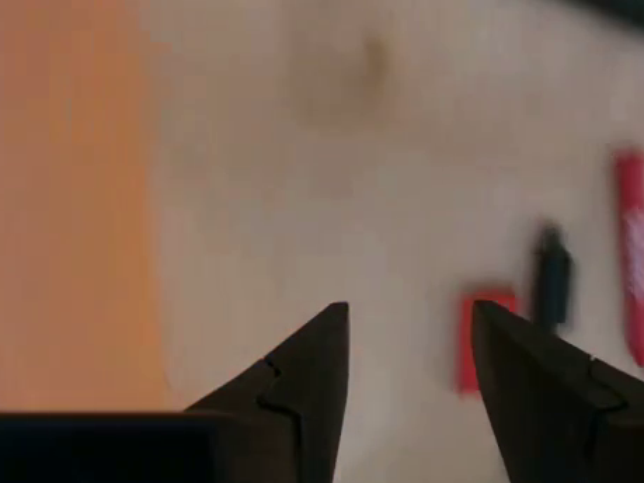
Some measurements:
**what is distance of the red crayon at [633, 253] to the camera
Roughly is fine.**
About 15 cm.

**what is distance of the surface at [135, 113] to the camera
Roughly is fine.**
About 14 cm.

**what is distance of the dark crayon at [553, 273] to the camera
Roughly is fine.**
About 15 cm.

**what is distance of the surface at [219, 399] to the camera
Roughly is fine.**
About 6 cm.

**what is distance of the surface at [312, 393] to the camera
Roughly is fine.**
About 7 cm.

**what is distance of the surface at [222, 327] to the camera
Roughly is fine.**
About 17 cm.

